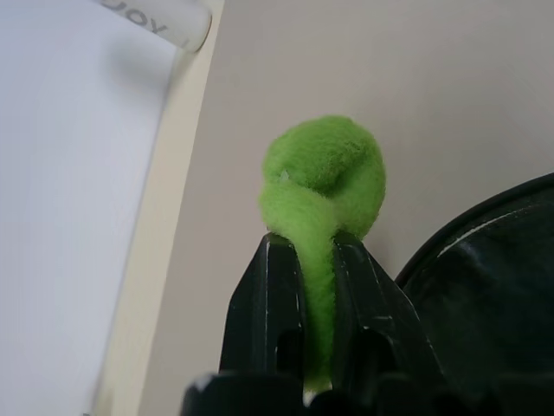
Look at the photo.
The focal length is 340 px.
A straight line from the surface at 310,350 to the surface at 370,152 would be 6 centimetres long.
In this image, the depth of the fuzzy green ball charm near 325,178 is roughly 9 centimetres.
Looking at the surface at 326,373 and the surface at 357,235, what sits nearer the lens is the surface at 326,373.
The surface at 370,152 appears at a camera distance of 10 centimetres.
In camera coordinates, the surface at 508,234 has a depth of 12 centimetres.
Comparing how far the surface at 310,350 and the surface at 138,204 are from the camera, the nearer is the surface at 310,350.
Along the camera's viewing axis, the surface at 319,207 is 8 centimetres out.
